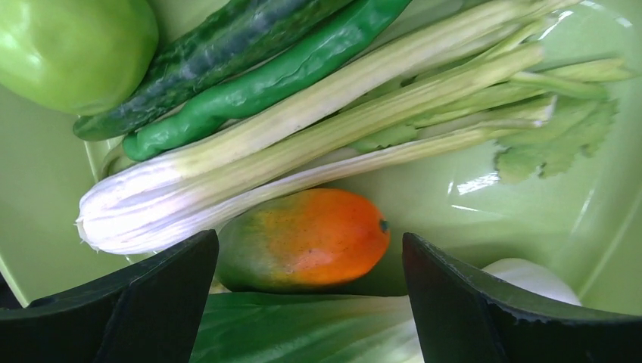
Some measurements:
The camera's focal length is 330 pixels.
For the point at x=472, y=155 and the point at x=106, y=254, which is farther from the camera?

It would be the point at x=106, y=254.

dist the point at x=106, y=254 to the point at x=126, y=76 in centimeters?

Looks like 16.0 cm.

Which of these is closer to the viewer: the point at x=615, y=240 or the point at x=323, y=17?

The closer one is the point at x=323, y=17.

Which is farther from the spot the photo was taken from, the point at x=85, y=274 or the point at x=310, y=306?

I think the point at x=85, y=274.

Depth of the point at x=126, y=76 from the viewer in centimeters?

The depth is 15.9 cm.

